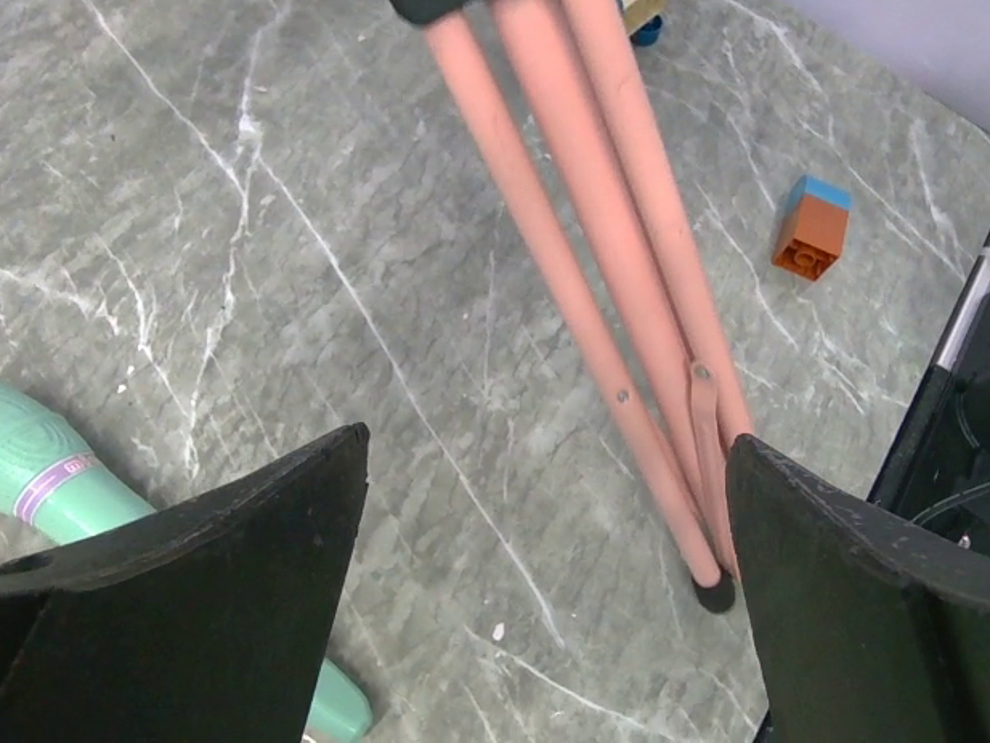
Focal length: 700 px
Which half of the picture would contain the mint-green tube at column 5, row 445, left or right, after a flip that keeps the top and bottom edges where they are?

right

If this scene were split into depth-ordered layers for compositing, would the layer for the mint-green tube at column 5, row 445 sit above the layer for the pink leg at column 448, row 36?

no

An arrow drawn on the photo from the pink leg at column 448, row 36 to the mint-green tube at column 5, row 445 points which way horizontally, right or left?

left

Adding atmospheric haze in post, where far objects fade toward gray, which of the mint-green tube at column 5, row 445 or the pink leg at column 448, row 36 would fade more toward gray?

the mint-green tube

